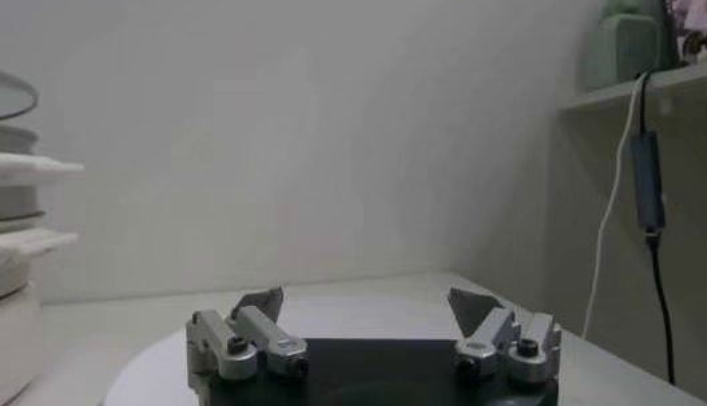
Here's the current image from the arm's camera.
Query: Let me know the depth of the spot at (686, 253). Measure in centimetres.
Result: 79.9 centimetres
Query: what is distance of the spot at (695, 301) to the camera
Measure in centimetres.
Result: 80.7 centimetres
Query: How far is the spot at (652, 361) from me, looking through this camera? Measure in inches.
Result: 32.6 inches
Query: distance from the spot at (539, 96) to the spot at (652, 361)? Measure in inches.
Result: 21.1 inches
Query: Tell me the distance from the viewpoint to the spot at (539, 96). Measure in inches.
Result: 30.2 inches
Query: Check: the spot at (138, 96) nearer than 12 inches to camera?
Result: No
